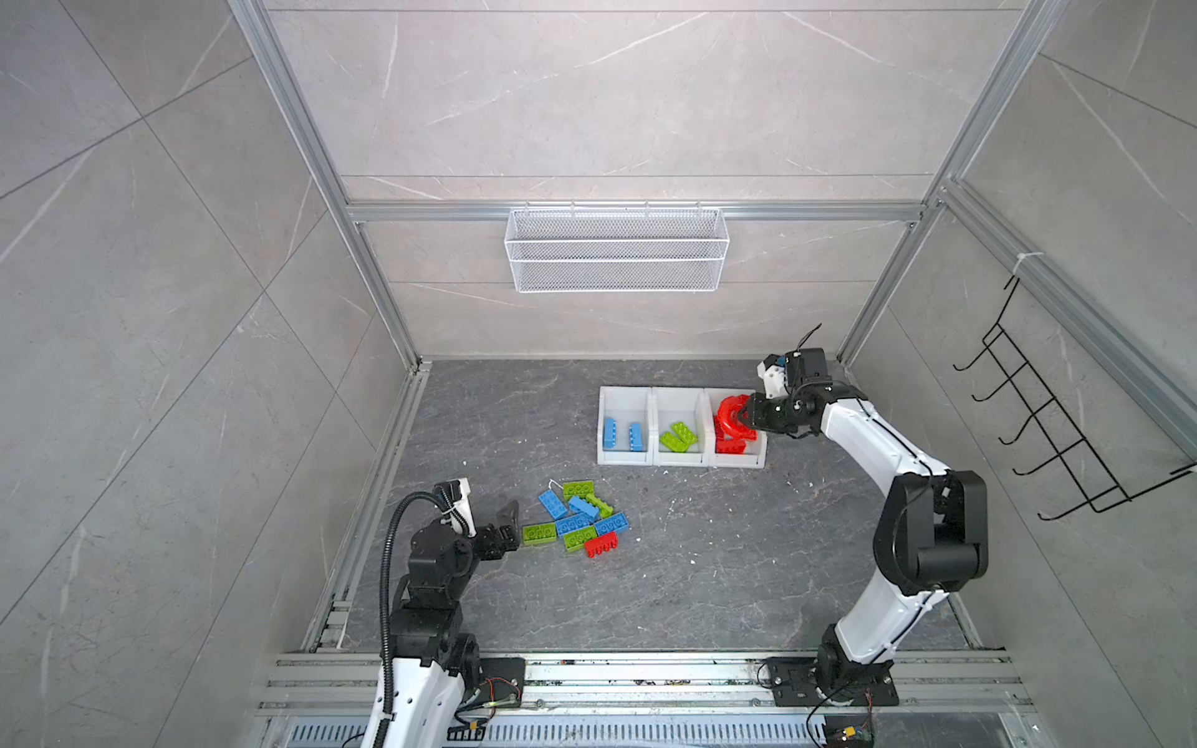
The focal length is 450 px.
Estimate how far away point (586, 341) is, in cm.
123.5
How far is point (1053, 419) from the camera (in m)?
0.706
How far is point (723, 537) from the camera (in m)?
0.916
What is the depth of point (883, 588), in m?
0.557
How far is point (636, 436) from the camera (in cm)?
103.2
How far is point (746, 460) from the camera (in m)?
0.989
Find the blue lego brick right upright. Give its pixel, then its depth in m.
(610, 425), 1.051 m
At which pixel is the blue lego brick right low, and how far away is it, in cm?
(636, 437), 103.1 cm
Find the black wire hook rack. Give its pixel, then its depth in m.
(1042, 407), 0.689 m
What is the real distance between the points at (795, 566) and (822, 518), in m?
0.127
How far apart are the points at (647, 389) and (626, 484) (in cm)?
22.3
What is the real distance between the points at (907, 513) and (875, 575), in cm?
13.4
